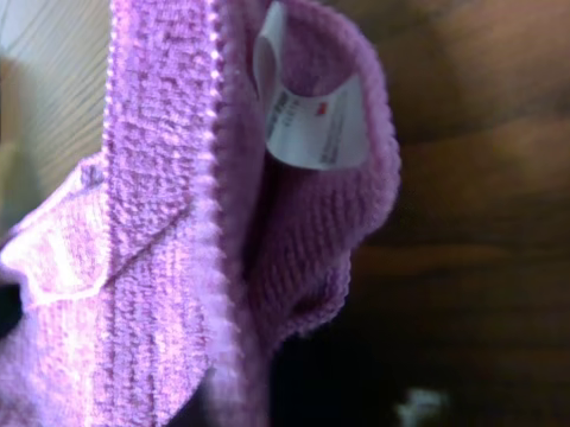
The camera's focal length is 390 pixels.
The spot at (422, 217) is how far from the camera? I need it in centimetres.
7.7 cm
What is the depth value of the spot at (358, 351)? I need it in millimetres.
84 mm
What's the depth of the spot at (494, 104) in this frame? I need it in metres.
0.069 m
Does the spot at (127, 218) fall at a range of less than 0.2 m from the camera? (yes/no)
Yes
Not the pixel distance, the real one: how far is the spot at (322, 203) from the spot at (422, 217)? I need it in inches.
0.8 in
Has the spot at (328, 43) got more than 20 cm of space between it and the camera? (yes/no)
No
